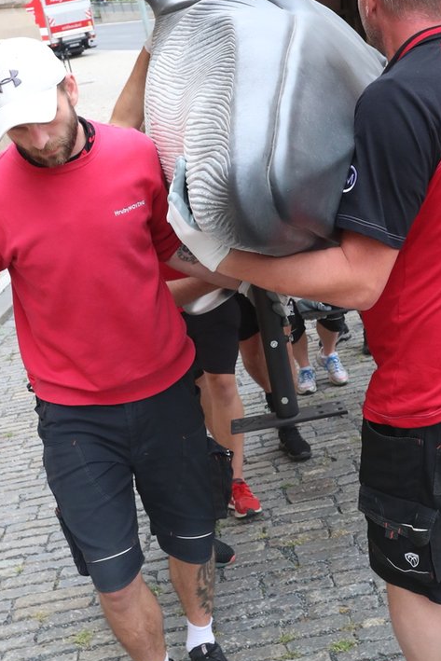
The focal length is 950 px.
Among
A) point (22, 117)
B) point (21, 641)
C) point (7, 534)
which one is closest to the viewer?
point (22, 117)

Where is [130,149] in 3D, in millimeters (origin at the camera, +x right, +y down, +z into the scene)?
(-255, -514, 2671)

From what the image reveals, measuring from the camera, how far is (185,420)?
2.90m

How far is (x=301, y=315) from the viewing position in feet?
13.6

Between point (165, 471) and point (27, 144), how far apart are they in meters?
1.04

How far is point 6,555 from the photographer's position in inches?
169

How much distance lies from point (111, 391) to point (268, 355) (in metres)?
1.66

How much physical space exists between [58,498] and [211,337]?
4.02ft

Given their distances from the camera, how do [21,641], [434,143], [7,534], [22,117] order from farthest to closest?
[7,534] > [21,641] > [22,117] > [434,143]

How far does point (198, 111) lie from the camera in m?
2.08

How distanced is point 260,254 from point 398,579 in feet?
2.95

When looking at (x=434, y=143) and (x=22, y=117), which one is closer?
(x=434, y=143)

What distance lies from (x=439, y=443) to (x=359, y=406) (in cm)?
290

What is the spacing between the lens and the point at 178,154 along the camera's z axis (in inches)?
96.7

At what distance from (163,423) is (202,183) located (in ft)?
3.51

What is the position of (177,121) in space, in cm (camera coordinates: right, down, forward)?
(-11, -53, 239)

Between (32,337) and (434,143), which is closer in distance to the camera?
(434,143)

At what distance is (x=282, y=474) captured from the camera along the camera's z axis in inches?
179

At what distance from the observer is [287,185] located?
186cm

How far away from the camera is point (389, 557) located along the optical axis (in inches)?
92.8

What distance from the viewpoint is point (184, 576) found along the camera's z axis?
3.07 meters

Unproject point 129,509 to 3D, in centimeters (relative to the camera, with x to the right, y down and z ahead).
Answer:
(-27, 52, 285)

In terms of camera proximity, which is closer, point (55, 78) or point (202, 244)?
point (202, 244)
